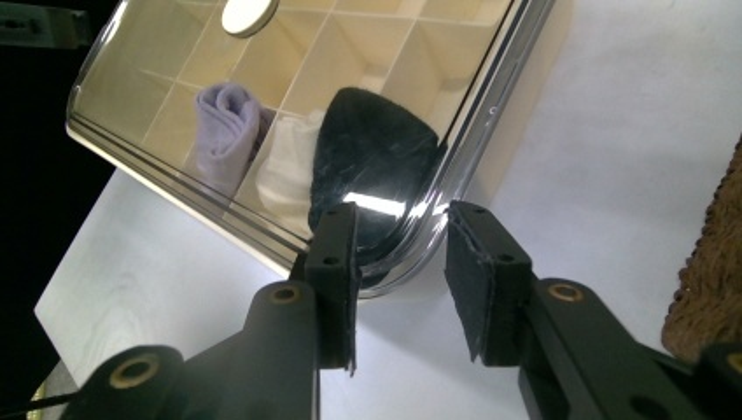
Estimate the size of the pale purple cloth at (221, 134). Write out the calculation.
Real size ≈ 5.3 cm
Edges: (200, 177), (244, 90)
Size in the image = √((244 - 200)² + (177 - 90)²) = 97 px
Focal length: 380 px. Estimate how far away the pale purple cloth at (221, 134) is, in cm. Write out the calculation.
Distance = focal length × real size / size in the image = 380 × 5.3 / 97 = 20.8 cm
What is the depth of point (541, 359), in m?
0.067
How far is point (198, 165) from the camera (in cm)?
20.9
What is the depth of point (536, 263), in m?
0.171
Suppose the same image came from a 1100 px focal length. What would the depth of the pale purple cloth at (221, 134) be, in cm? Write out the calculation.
Distance = focal length × real size / size in the image = 1100 × 5.3 / 97 = 60.1 cm
